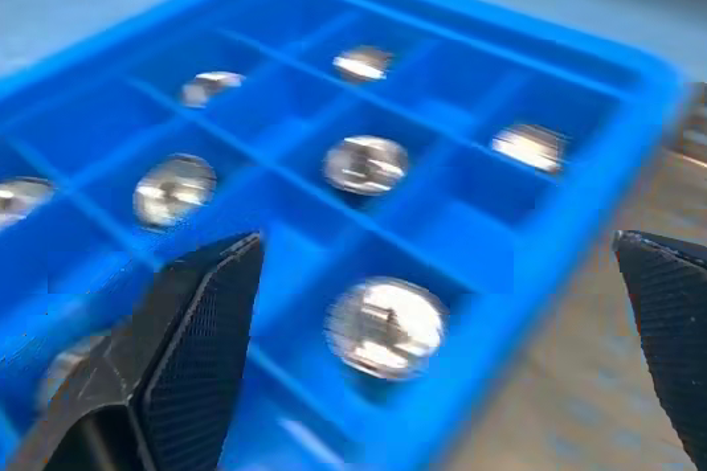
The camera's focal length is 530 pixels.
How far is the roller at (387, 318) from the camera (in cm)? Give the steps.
Real span ≈ 3.9 cm
Endpoints: (361, 372), (406, 282)
Apparent span = √((406 - 361)² + (372 - 282)²) = 101 px
Distance = focal length × real span / apparent span = 530 × 3.9 / 101 = 20.5 cm
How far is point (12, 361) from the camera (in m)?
0.183
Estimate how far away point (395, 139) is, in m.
0.271
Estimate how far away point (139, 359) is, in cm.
6.2
